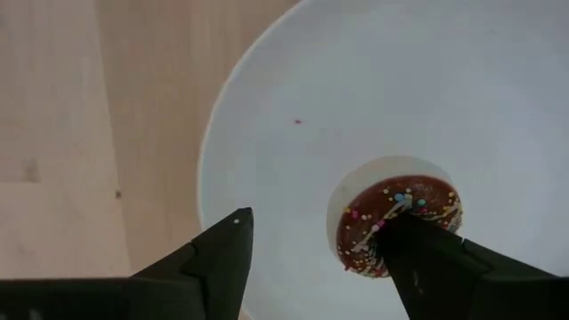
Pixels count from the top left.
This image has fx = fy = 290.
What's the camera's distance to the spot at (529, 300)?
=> Approx. 4.7 cm
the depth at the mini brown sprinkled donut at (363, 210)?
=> Approx. 9.0 cm
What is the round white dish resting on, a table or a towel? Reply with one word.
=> Table
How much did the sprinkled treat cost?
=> I can't tell its price from the photo.
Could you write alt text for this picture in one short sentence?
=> A black gripper reaches over a white plate holding a small brown-topped treat with colorful sprinkles.
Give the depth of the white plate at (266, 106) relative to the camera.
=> Approx. 13.4 cm
